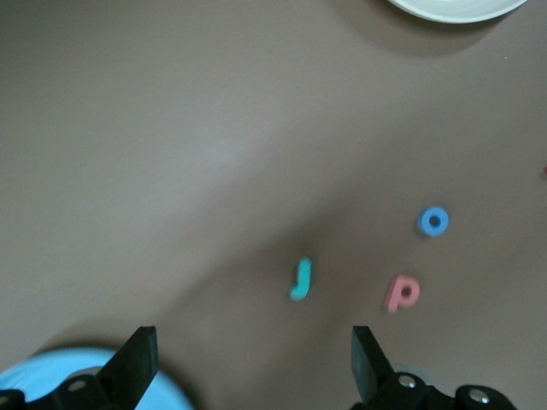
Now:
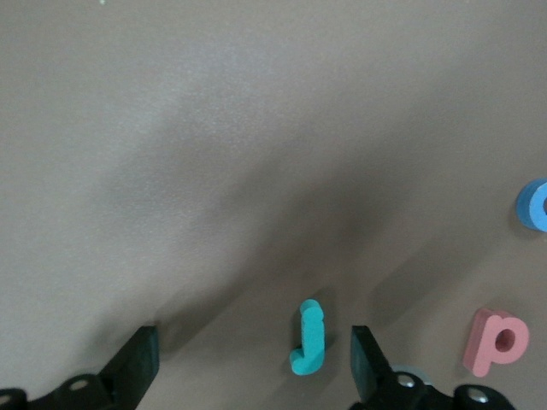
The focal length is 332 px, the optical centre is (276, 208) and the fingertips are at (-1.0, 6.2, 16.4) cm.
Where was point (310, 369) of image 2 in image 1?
[300, 297]
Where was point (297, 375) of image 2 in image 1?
[292, 300]
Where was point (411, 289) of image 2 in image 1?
[358, 260]
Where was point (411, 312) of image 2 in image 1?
[357, 273]
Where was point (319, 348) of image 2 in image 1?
[306, 285]
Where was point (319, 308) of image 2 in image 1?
[308, 263]
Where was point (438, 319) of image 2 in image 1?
[371, 278]
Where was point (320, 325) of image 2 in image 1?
[308, 272]
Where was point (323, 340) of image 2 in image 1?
[309, 281]
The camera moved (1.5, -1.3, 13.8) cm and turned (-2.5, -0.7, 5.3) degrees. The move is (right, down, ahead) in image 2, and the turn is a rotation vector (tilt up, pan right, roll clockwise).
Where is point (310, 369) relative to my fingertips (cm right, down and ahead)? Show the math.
Same point in image 1: (300, 297)
Lens distortion: small
Corrected for the turn = (300, 297) rotated by (2.5, 0.7, -5.3) degrees = (311, 279)
Shift in y = 279 − 369 = -90 px
Pixels from centre = 279 − 208 = 71 px
Depth = (focal length × move down − pixels from centre × move ahead) ÷ shift = (332 × (-1.3) − 71 × 13.8) ÷ (-90) = (-431.6 − 979.8) ÷ (-90) = -1411.4 ÷ (-90) = 15.7 cm
Right of the camera = (x − centre x) × depth ÷ focal length = (310 − 276) × 15.7 ÷ 332 = 1.6 cm
Down from the camera = (y − centre y) × depth ÷ focal length = (369 − 208) × 15.7 ÷ 332 = 7.6 cm
From the fingertips = (right, down, depth) − fingertips = (1.6, 7.6, 15.7) − (-1.0, 6.2, 16.4) = (2.6, 1.4, -0.7) cm
Would the fingertips close on that exact spot? maybe
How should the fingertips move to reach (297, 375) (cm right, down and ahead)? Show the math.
Same point in image 1: (292, 300)
Lens distortion: small
Corrected for the turn = (292, 300) rotated by (2.5, 0.7, -5.3) degrees = (304, 283)
Shift in y = 283 − 375 = -92 px
Pixels from centre = 283 − 208 = 75 px
Depth = (focal length × move down − pixels from centre × move ahead) ÷ shift = (332 × (-1.3) − 75 × 13.8) ÷ (-92) = (-431.6 − 1035) ÷ (-92) = -1466.6 ÷ (-92) = 15.9 cm
Right of the camera = (x − centre x) × depth ÷ focal length = (297 − 276) × 15.9 ÷ 332 = 1.0 cm
Down from the camera = (y − centre y) × depth ÷ focal length = (375 − 208) × 15.9 ÷ 332 = 8.0 cm
From the fingertips = (right, down, depth) − fingertips = (1.0, 8.0, 15.9) − (-1.0, 6.2, 16.4) = (2.0, 1.8, -0.5) cm
Would the fingertips close on that exact spot? no
